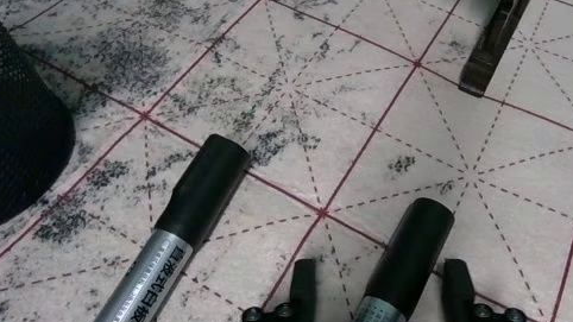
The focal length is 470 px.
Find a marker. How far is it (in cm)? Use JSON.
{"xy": [201, 195], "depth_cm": 18.7}
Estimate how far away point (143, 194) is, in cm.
20.2
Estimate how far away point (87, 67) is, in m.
0.24
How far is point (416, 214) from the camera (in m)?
0.19
